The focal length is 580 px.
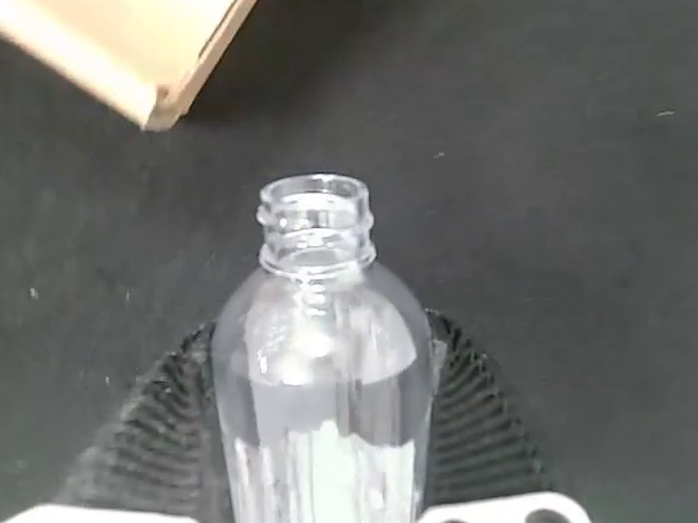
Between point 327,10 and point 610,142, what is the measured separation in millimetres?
104

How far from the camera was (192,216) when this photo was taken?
17.6cm

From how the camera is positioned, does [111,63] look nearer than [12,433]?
Yes

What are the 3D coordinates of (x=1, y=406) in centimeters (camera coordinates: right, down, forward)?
(-10.5, 4.4, 17.7)

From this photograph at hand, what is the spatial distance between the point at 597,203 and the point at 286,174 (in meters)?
0.107

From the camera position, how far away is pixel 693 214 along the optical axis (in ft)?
0.677

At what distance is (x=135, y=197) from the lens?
17.2 cm

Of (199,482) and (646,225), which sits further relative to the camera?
(646,225)

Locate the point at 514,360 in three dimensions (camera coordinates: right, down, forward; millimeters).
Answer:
(58, 35, 202)

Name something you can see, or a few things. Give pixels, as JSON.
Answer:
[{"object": "uncapped bottle", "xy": [318, 422]}]

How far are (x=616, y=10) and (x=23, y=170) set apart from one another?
0.623 ft

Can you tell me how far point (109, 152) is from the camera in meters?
0.169

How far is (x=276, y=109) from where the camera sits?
17.5 centimetres

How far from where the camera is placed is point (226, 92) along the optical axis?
0.563 feet

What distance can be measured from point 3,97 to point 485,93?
0.141m

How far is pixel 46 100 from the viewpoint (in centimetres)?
16.4

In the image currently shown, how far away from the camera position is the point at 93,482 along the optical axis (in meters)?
0.085
